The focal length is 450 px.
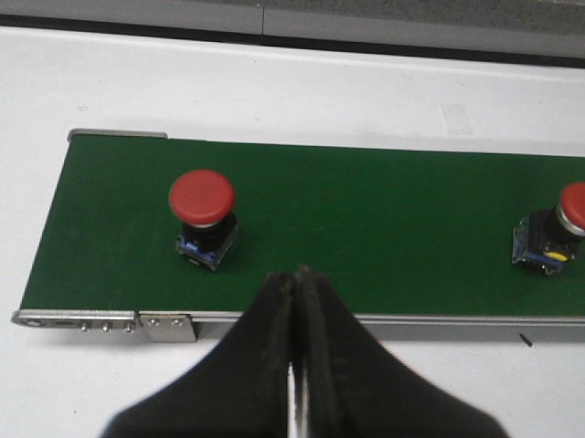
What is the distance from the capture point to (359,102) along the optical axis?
1.664 feet

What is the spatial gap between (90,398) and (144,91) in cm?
30.3

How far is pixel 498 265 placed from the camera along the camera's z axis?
340mm

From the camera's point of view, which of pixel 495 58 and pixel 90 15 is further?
pixel 495 58

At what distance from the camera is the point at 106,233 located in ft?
1.062

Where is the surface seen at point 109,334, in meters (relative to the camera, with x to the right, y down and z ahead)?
(-0.145, 0.107, 0.355)

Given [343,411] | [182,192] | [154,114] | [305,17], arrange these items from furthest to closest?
[305,17] → [154,114] → [182,192] → [343,411]

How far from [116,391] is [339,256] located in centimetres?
19.3

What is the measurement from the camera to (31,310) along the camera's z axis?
0.289 meters

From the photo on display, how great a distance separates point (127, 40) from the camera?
52.0 centimetres

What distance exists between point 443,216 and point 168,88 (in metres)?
0.317

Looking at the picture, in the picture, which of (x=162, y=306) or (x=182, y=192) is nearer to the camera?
(x=182, y=192)

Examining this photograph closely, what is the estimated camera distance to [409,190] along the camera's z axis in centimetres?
36.9

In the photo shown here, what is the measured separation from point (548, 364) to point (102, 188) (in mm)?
388

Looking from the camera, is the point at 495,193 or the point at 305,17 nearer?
the point at 495,193

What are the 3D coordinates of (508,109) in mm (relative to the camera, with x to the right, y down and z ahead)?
(250, -104, 524)

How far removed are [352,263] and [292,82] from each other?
0.261 m

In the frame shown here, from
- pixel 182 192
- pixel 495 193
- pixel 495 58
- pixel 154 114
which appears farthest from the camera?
pixel 495 58

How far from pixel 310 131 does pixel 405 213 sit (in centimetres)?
16.3

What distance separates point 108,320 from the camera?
29.6cm

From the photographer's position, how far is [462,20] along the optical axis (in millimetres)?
505

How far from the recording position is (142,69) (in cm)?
49.9

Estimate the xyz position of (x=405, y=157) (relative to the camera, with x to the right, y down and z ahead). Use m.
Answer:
(0.096, -0.035, 0.385)
